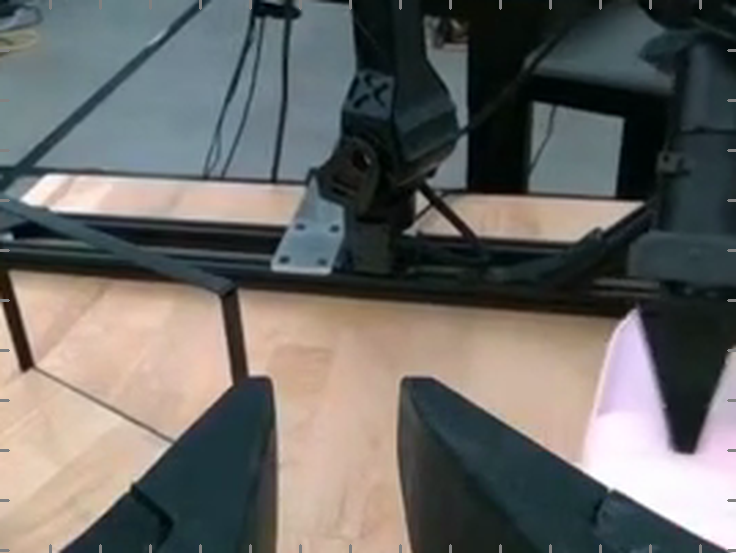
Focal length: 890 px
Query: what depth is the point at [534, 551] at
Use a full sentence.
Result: The depth of the point at [534, 551] is 0.068 metres.
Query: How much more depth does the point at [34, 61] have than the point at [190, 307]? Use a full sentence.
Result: Along the optical axis, the point at [34, 61] is offset behind the point at [190, 307] by 3.087 metres.
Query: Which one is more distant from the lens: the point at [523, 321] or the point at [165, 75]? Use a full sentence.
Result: Of the point at [523, 321] and the point at [165, 75], the one sitting further away is the point at [165, 75].
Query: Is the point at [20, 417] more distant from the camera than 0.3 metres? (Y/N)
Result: Y
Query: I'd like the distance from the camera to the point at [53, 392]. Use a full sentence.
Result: The camera sees the point at [53, 392] at a depth of 0.557 metres.
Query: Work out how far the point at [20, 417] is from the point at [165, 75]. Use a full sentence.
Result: The actual distance between the point at [20, 417] and the point at [165, 75] is close to 3.223 metres.
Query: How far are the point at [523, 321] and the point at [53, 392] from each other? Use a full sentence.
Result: The Euclidean distance from the point at [523, 321] to the point at [53, 392] measures 0.350 metres.
